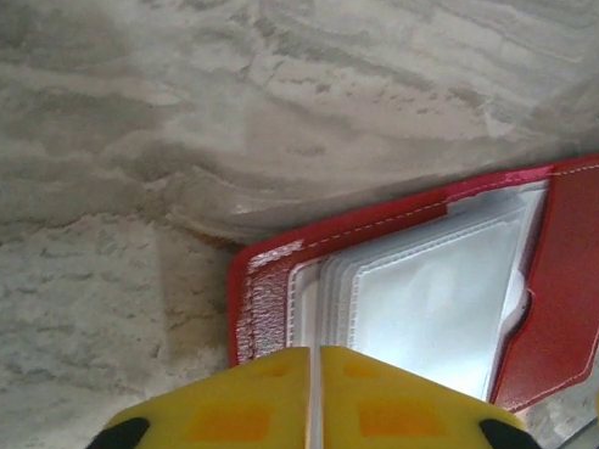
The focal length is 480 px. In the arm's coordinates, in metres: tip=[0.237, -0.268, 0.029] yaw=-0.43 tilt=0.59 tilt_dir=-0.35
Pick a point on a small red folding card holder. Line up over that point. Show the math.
Small red folding card holder: at (589, 243)
Going straight down, the gripper lands at: (290, 346)
Gap right in the picture ≈ 0.116 m
Gap up in the picture ≈ -0.011 m, after correcting for the viewing angle (in raw pixels, the point is above the landing spot)
Picture right, in the arm's axes = (cos(yaw), sin(yaw)) = (cos(-0.43), sin(-0.43)) = (0.909, -0.417)
Picture up, in the arm's axes = (-sin(yaw), cos(yaw)) = (0.417, 0.909)
Move = gap right × picture right + gap up × picture up = 0.116 × (0.909, -0.417) + (-0.011) × (0.417, 0.909) = (0.101, -0.058) m
New position = tip + move = (0.237, -0.268) + (0.101, -0.058) = (0.338, -0.326) m
Distance to move = √(0.101² + (-0.058)²) = 0.116 m
Already lined up (within 0.02 m)? 0.116 ≥ 0.02, so no
